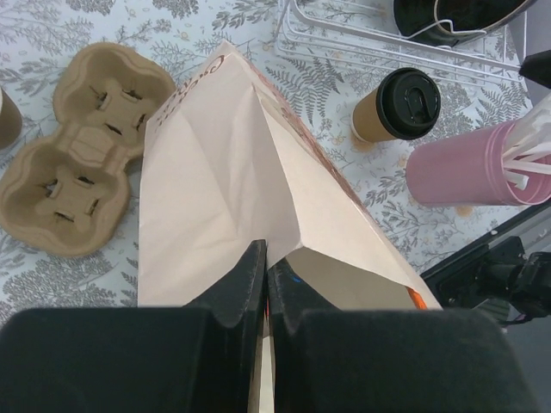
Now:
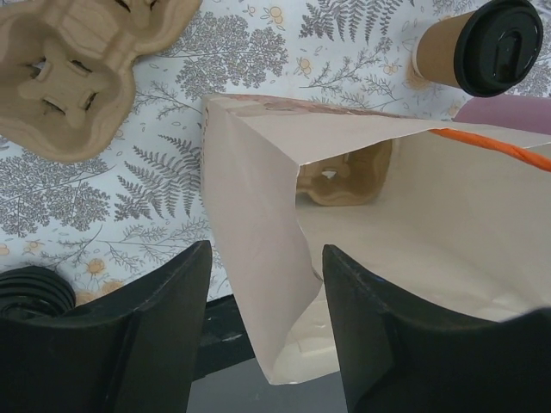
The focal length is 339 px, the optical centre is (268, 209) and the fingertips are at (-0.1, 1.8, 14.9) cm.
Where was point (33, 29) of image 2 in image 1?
[48, 158]
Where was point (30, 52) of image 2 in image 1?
[46, 175]
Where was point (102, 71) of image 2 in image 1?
[103, 180]
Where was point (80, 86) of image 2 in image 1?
[85, 196]
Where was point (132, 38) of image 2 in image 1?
[124, 149]
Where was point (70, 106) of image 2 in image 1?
[77, 213]
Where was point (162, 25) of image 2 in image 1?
[145, 133]
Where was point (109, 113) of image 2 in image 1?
[110, 207]
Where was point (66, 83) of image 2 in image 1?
[74, 195]
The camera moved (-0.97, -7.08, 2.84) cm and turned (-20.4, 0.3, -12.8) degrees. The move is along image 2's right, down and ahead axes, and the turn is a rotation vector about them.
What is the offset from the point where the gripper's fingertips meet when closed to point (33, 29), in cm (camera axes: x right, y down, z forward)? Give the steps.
Same point in image 1: (48, 158)
Lens distortion: small
Without the rotation = (48, 158) rotated by (20.4, -0.3, 12.8) degrees = (44, -38)
Shift in y = -38 - 29 = -67 px
Pixels from centre = -38 - 209 = -247 px
Depth = (focal length * move down - pixels from centre * move ahead) / shift = (339 * (-7.08) - (-247) * 2.84) / (-67) = (-2400.12 - (-701.48)) / (-67) = -1698.64 / (-67) = 25.4 cm
Right of the camera ~ -17.9 cm
Down from the camera ~ -13.7 cm
Offset = (right, down, depth) - fingertips = (-17.9, -13.7, 25.4) - (-0.1, 1.8, 14.9) = (-17.8, -15.5, 10.5) cm
Would the fingertips close on that exact spot? no
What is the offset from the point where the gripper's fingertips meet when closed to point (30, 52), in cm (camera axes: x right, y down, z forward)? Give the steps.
Same point in image 1: (46, 175)
Lens distortion: small
Without the rotation = (46, 175) rotated by (20.4, -0.3, 12.8) degrees = (42, -16)
Shift in y = -16 - 52 = -68 px
Pixels from centre = -16 - 209 = -225 px
Depth = (focal length * move down - pixels from centre * move ahead) / shift = (339 * (-7.08) - (-225) * 2.84) / (-68) = (-2400.12 - (-639)) / (-68) = -1761.12 / (-68) = 25.9 cm
Right of the camera ~ -18.5 cm
Down from the camera ~ -12.2 cm
Offset = (right, down, depth) - fingertips = (-18.5, -12.2, 25.9) - (-0.1, 1.8, 14.9) = (-18.4, -14.0, 11.0) cm
Would the fingertips close on that exact spot? no
